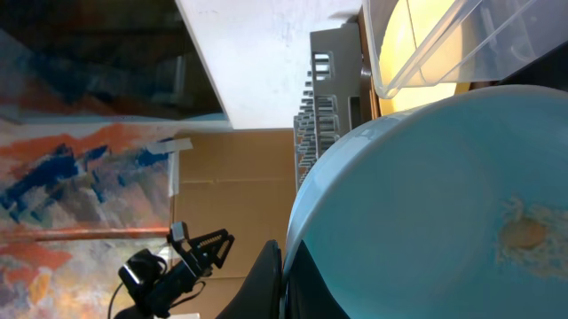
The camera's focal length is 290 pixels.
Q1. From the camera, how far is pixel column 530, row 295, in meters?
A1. about 0.131 meters

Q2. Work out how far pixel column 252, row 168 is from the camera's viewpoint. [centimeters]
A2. about 120.5 centimeters

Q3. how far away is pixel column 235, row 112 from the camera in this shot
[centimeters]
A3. about 108.2 centimeters

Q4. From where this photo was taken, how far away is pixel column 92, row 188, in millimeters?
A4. about 1183 millimeters

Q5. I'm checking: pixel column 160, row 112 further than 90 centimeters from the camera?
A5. yes

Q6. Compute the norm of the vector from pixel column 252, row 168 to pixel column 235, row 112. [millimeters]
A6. about 255 millimeters

